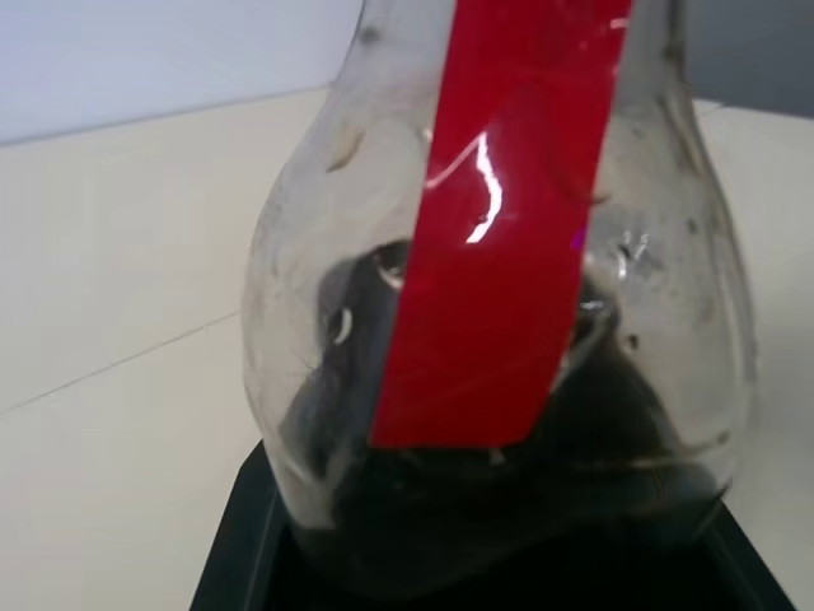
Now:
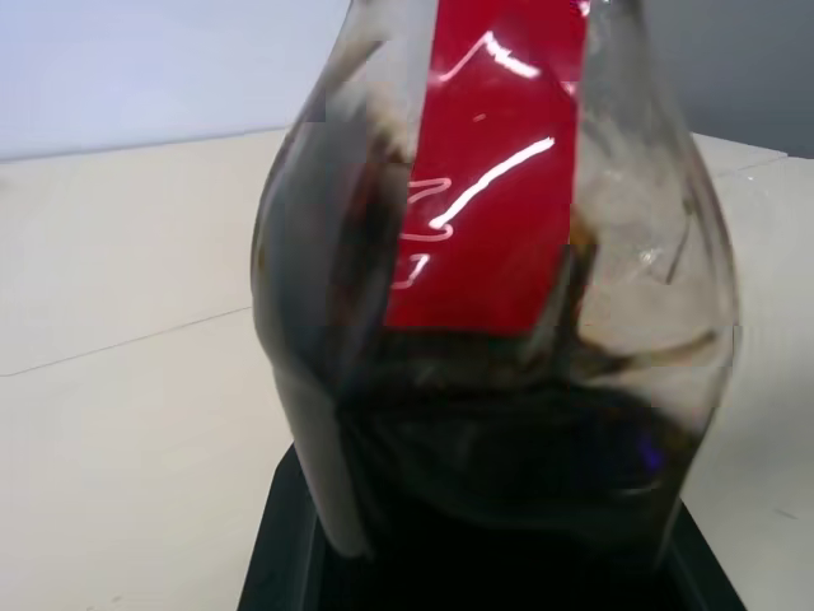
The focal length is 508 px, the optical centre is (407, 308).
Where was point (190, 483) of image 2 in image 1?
out of view
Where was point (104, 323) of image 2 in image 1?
out of view
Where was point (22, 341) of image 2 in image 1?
out of view
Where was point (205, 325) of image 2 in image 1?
[48, 403]
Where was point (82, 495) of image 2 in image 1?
out of view
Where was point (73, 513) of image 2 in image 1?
out of view
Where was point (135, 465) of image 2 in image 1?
out of view
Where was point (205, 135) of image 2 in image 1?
[71, 132]
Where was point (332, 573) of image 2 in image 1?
on the gripper
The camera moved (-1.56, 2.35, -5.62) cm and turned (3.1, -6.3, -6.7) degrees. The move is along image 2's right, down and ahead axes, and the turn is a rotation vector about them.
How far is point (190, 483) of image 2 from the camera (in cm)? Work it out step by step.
Same point in image 1: out of view, so can't triangulate
Estimated depth ≈ 17.9 cm
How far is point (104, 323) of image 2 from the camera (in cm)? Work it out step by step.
Same point in image 1: out of view, so can't triangulate
Estimated depth ≈ 26.0 cm
